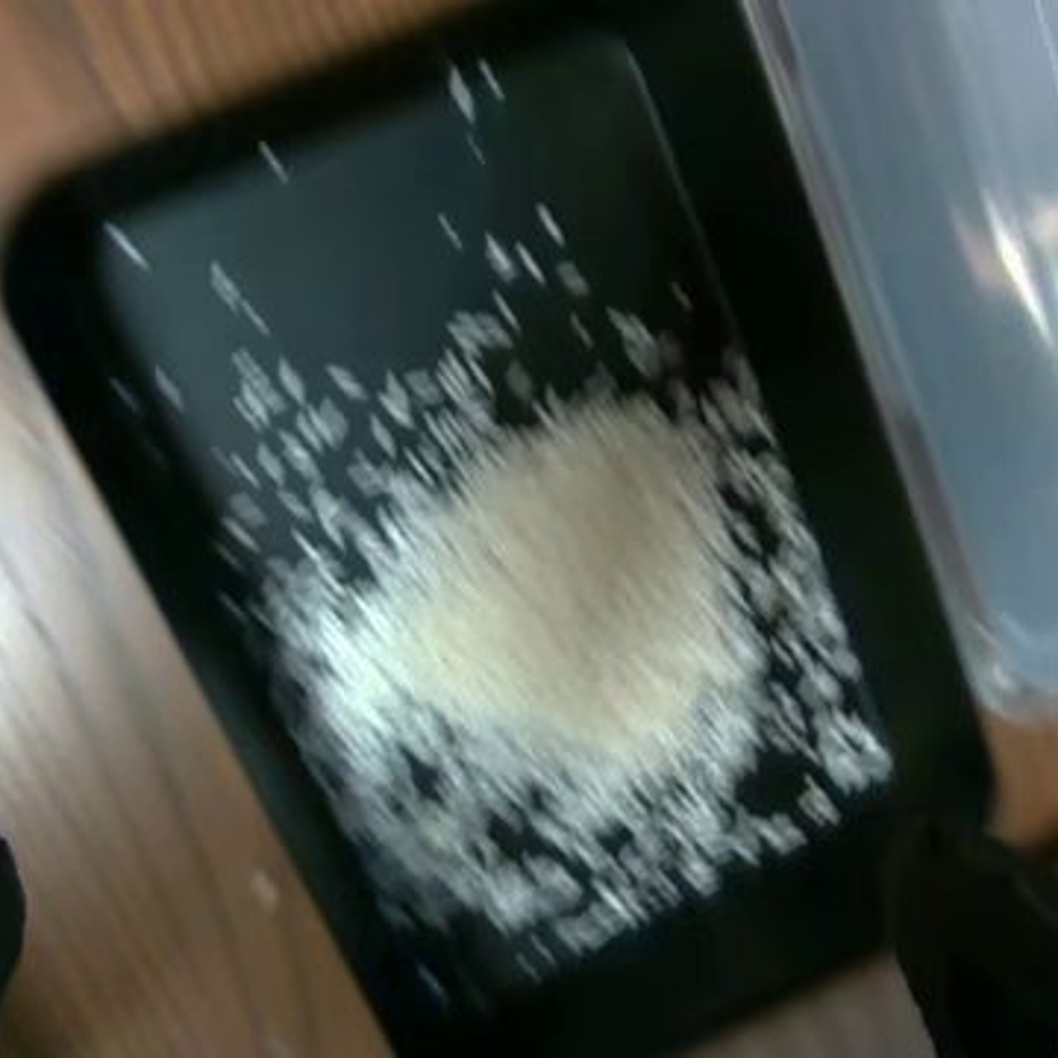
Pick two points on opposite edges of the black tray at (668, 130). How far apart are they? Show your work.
True size ~ 19.5 cm
Edges: (200, 676), (876, 412)
Size in pixels = sqrt((876 - 200)**2 + (676 - 412)**2) = 726 px
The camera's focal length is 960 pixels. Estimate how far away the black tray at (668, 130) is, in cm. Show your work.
Distance from the camera = focal length * true size / size in pixels = 960 * 19.5 / 726 = 25.8 cm
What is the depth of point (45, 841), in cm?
26.1
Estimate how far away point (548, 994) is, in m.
0.293
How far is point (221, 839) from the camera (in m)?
0.270
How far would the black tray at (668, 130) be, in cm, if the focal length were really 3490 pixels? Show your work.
Distance from the camera = focal length * true size / size in pixels = 3490 * 19.5 / 726 = 93.7 cm
